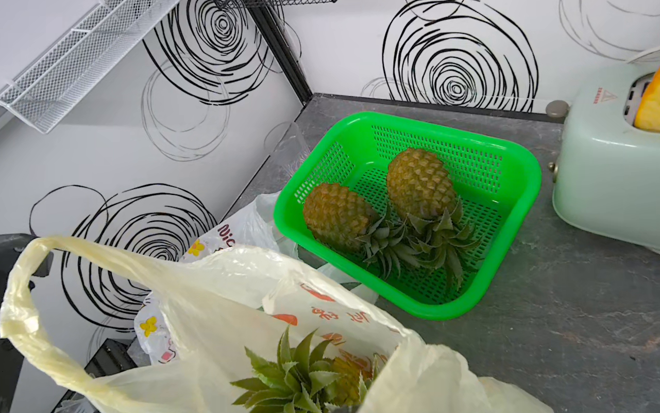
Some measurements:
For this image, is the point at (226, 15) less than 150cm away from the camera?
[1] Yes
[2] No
1
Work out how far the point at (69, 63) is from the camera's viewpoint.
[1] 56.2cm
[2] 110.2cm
1
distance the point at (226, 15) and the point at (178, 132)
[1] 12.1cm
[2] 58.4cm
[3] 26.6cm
3
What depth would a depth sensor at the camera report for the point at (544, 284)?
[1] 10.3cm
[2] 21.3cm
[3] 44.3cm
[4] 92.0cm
3
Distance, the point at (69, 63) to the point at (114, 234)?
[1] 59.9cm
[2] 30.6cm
2
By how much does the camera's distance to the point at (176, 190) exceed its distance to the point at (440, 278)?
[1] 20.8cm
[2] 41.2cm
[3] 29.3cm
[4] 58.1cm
3
